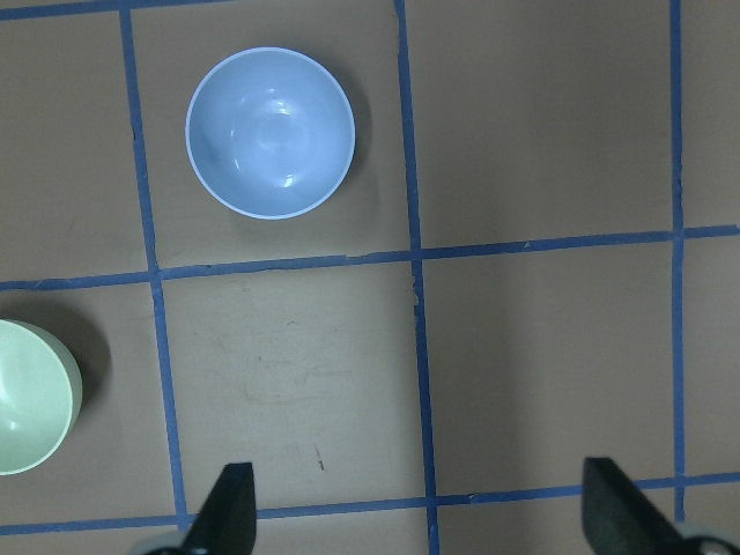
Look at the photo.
1. So how far away from us is the spot at pixel x=539, y=297 in this picture in cm?
49.9
2. Looking at this photo, what's the depth of the spot at pixel x=608, y=75 in cm?
47.8
3. The spot at pixel x=508, y=474 — depth in cm?
51.7
4. what depth is the spot at pixel x=696, y=111 at
I need it in cm.
48.1
5. camera to the spot at pixel x=86, y=95 distance pls
I need it in cm.
47.9
6. Give me the range from the camera to the spot at pixel x=118, y=162. I need it in cm.
48.6
